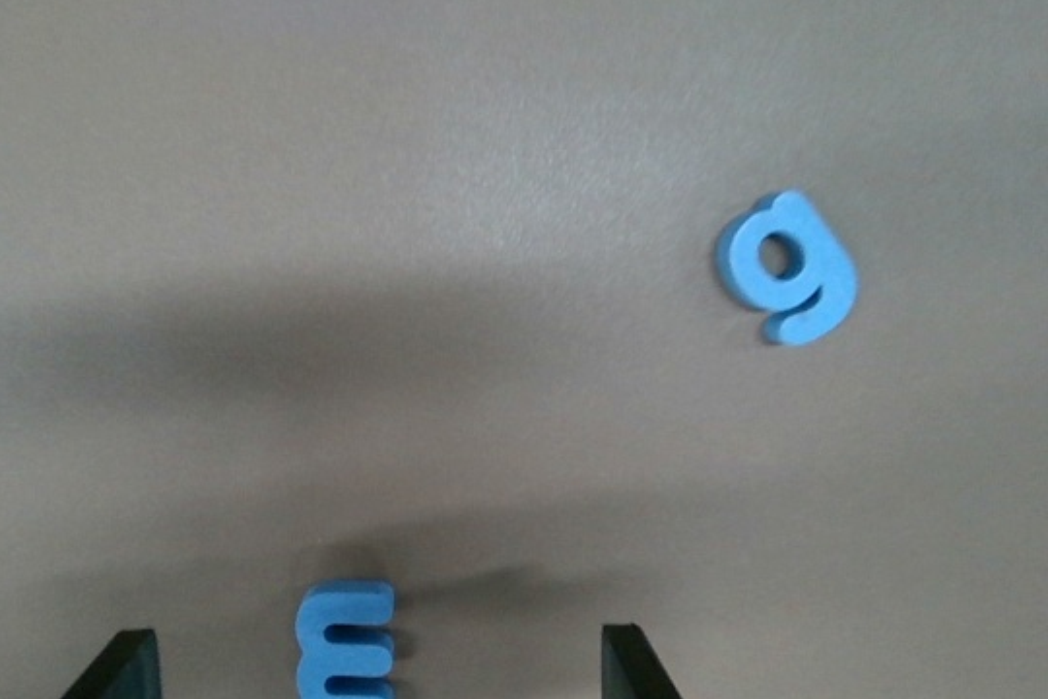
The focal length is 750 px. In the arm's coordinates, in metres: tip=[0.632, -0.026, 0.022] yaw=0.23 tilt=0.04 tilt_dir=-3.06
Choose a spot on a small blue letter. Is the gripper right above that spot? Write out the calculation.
Small blue letter: at (808, 301)
Going straight down, the gripper lands at: (389, 597)
Gap right in the image: about 0.099 m
Gap up in the image: about 0.071 m
Image right, in the arm's axes = (cos(yaw), sin(yaw)) = (cos(0.23), sin(0.23)) = (0.974, 0.228)
Image up, in the arm's axes = (-sin(yaw), cos(yaw)) = (-0.228, 0.974)
Move = gap right * image right + gap up * image up = 0.099 * (0.974, 0.228) + 0.071 * (-0.228, 0.974) = (0.080, 0.092) m
New position = tip + move = (0.632, -0.026) + (0.080, 0.092) = (0.712, 0.066) m
Distance to move = sqrt(0.080^2 + 0.092^2) = 0.122 m
Lined up (within 0.02 m)? 0.122 >= 0.02, so no
